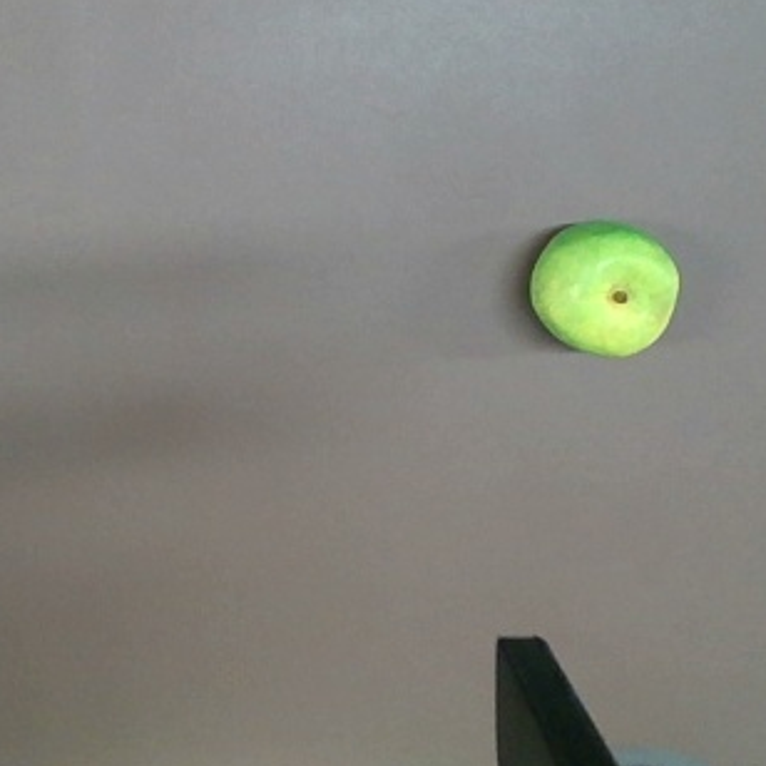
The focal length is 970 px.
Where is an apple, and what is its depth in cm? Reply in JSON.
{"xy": [605, 279], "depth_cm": 54.6}
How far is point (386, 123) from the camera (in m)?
0.591
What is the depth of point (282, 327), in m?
0.617
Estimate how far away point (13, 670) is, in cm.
67.0
